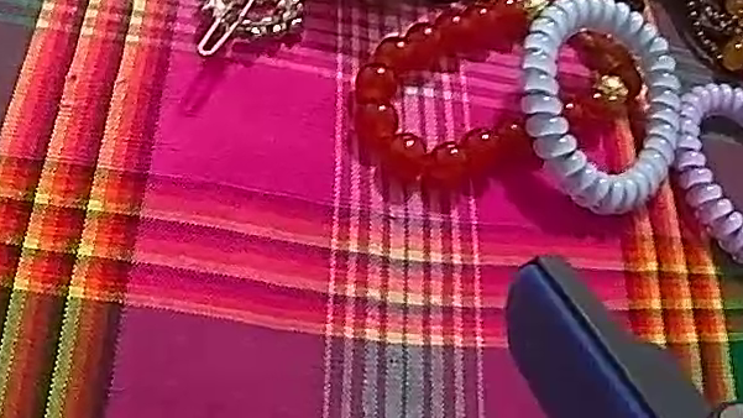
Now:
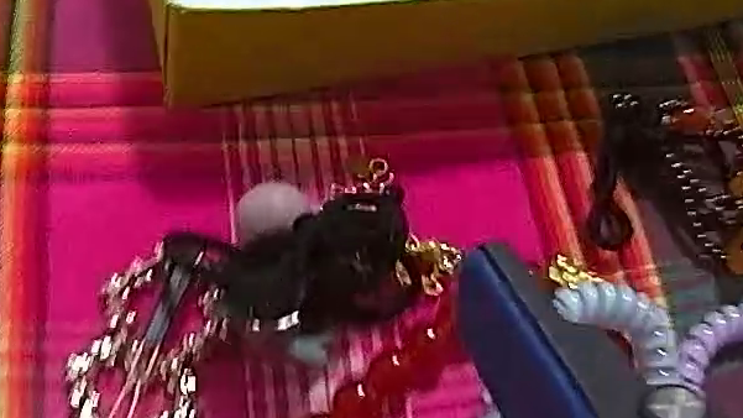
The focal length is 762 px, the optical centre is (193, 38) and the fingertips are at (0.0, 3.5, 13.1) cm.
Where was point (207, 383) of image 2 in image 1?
[308, 12]
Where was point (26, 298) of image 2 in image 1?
out of view
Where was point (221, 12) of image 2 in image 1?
out of view
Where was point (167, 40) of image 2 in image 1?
out of view
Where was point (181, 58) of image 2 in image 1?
out of view
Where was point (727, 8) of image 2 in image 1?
out of view
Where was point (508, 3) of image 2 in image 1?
out of view
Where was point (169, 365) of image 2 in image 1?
out of view
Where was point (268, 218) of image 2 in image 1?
out of view
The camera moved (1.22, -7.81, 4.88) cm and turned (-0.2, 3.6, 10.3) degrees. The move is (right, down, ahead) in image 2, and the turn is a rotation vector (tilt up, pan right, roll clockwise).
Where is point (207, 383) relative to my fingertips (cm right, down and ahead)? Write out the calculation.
Match in image 1: (308, 12)
Lens distortion: too large to triangulate
Depth by eye: about 13.7 cm
Right of the camera: about 0.3 cm
Down from the camera: about 6.7 cm
From the fingertips = (right, down, depth) - fingertips = (0.3, 6.7, 13.7) - (0.0, 3.5, 13.1) = (0.3, 3.2, 0.6) cm
Between the fingers? no
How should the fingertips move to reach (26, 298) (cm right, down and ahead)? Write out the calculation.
Match in image 1: out of view, so can't triangulate
Depth by eye: about 14.5 cm
Right of the camera: about -3.4 cm
Down from the camera: about 5.3 cm
From the fingertips = (right, down, depth) - fingertips = (-3.4, 5.3, 14.5) - (0.0, 3.5, 13.1) = (-3.4, 1.8, 1.4) cm
Between the fingers? no
